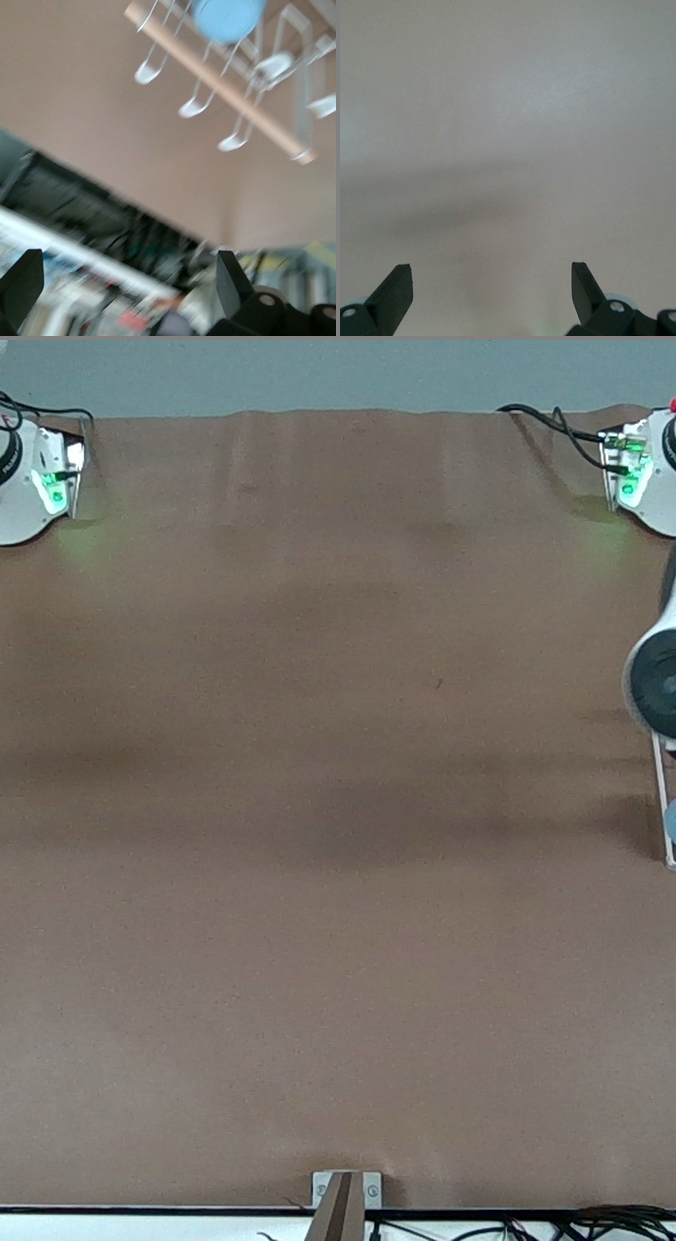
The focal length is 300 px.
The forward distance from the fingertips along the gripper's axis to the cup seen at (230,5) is 3.0 in.
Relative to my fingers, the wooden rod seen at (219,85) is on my right.
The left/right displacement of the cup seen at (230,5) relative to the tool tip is 2.9 in right.
